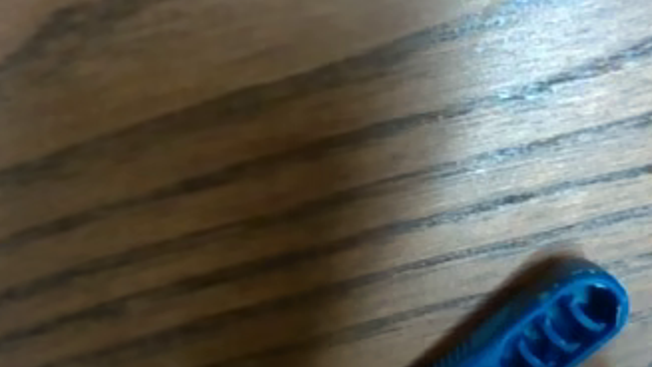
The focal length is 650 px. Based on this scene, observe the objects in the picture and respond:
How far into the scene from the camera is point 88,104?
0.311ft

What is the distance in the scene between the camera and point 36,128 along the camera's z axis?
96 mm

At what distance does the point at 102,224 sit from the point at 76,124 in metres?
0.015

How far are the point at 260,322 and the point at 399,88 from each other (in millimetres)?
40

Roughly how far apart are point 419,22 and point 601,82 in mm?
27

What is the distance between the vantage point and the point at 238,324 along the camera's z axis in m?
0.098

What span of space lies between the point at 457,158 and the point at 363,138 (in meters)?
0.014

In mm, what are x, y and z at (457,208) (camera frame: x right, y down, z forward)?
(19, 4, 94)

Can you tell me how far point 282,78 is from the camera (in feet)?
0.303

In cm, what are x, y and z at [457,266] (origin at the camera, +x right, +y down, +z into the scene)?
(2.0, 1.2, 9.5)

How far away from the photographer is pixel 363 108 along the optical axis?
0.302ft

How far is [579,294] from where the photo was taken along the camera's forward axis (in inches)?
3.35

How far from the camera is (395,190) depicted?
9.4 cm

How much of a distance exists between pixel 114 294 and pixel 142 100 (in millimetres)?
29

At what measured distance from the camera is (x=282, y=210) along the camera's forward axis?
9.5cm

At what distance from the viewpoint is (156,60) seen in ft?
0.305

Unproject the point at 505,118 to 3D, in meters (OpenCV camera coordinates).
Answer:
(0.026, -0.009, 0.091)
